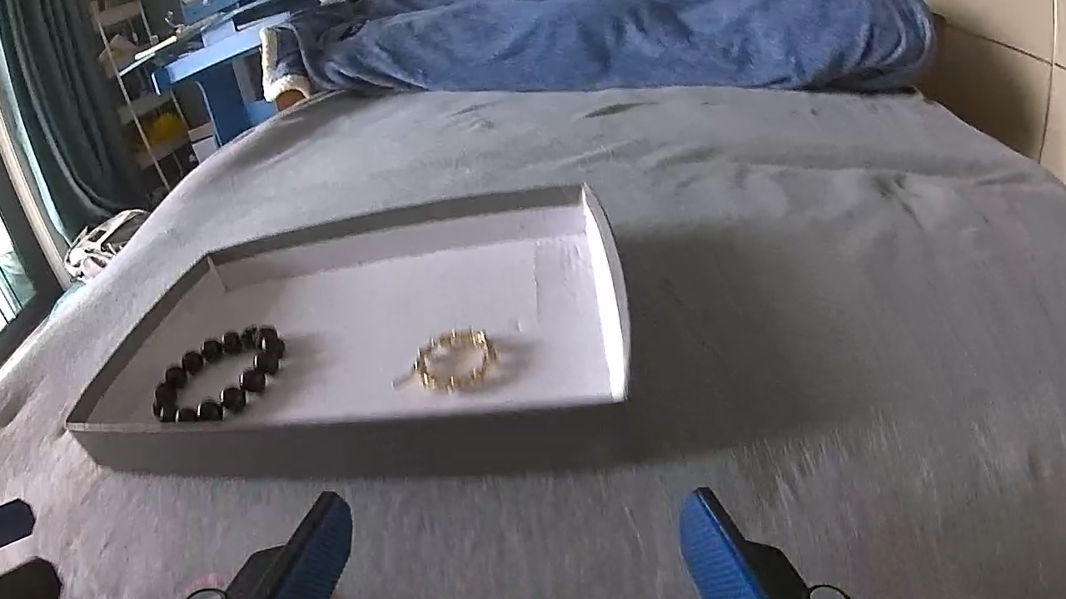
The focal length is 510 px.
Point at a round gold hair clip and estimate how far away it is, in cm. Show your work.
Location: (431, 358)
Edges: (408, 371), (496, 350)
Span in the image = sqrt((496 - 408)^2 + (371 - 350)^2) = 90 px
Actual span ≈ 4.2 cm
Distance = focal length * actual span / span in the image = 510 * 4.2 / 90 = 23.8 cm
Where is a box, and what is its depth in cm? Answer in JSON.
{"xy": [524, 267], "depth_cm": 30.2}
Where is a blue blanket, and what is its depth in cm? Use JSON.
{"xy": [736, 1], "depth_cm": 70.6}
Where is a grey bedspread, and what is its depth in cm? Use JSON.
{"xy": [908, 358], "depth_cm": 19.9}
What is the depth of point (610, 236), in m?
0.249
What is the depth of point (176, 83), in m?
1.300
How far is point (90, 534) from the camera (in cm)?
18.9
